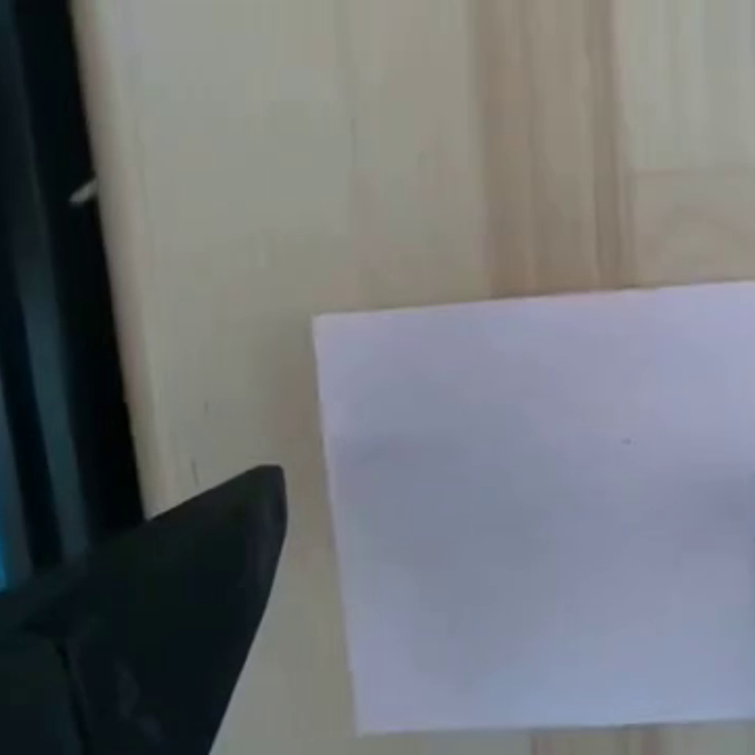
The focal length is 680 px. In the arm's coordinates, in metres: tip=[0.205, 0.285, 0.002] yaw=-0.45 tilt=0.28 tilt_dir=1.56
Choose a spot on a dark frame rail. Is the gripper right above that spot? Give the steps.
Dark frame rail: pixel (9, 315)
Going straight down, the gripper lands at: (545, 486)
Error right in the image ≈ -0.094 m
Error up in the image ≈ 0.028 m
Image right, in the arm's axes = (cos(yaw), sin(yaw)) = (cos(-0.45), sin(-0.45)) = (0.900, -0.435)
Image up, in the arm's axes = (-sin(yaw), cos(yaw)) = (0.435, 0.900)
Move = error right × image right + error up × image up = -0.094 × (0.900, -0.435) + 0.028 × (0.435, 0.900) = (-0.072, 0.066) m
Goal = tip + move = (0.205, 0.285) + (-0.072, 0.066) = (0.133, 0.351) m
Distance to move = √((-0.072)² + 0.066²) = 0.098 m
Lined up (within 0.02 m)? 0.098 ≥ 0.02, so no
